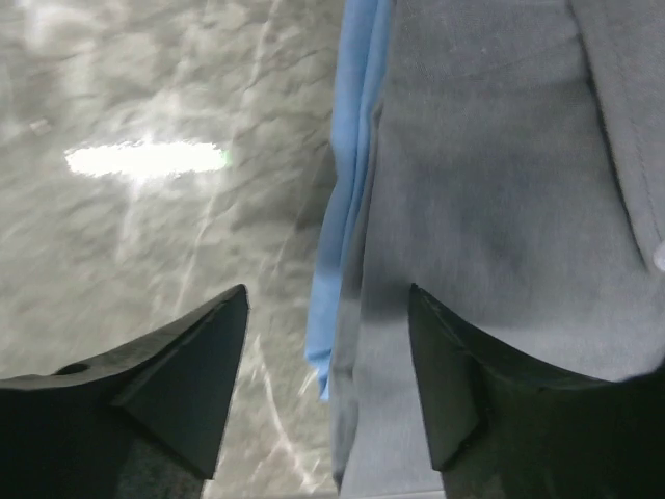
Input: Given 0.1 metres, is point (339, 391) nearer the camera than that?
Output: no
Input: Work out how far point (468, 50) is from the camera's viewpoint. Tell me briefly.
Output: Close to 0.109 metres.
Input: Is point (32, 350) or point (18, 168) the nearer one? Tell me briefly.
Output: Going with point (18, 168).
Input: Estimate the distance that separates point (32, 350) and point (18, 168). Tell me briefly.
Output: Approximately 0.095 metres.
